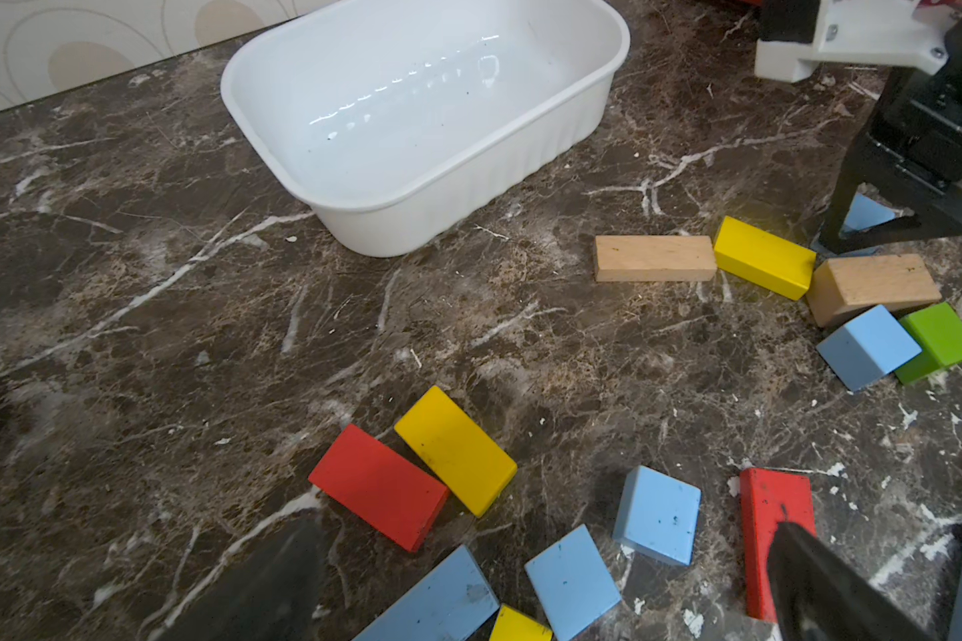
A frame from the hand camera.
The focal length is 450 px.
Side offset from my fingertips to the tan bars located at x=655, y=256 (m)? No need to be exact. It's 0.07 meters right.
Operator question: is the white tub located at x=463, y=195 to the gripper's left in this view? Yes
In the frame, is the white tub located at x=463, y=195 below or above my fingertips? The white tub located at x=463, y=195 appears above the fingertips in the frame.
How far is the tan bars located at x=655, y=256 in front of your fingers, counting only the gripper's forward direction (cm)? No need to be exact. Around 20 centimeters forward.
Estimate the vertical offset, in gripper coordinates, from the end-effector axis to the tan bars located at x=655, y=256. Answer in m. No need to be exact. The gripper should go 0.02 meters down.
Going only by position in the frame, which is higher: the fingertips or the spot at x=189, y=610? The fingertips are higher in the frame.
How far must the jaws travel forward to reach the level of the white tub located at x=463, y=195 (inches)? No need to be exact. 8 inches or so.
